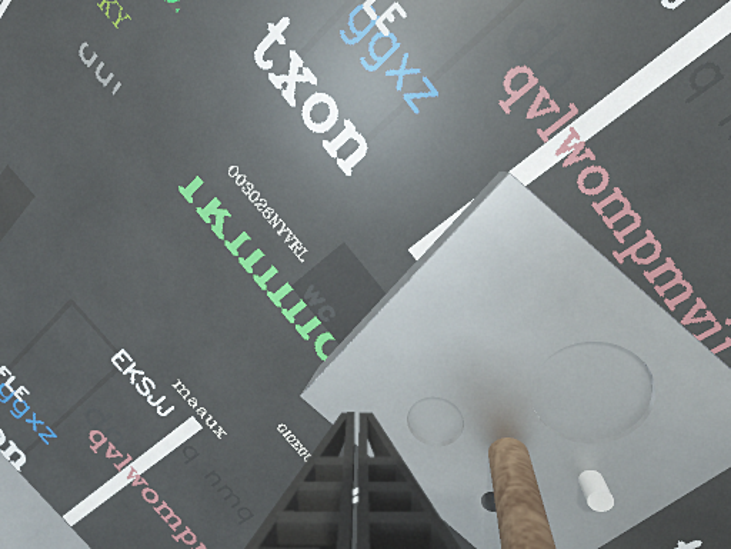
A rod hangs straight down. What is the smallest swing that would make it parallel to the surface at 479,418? Roughly 90 deg
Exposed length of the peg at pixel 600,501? Roughly 14 mm
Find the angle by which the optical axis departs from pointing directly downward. Roughly 18 deg
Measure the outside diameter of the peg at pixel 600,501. Roughly 12 mm
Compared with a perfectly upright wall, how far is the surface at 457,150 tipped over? Roughly 90 deg
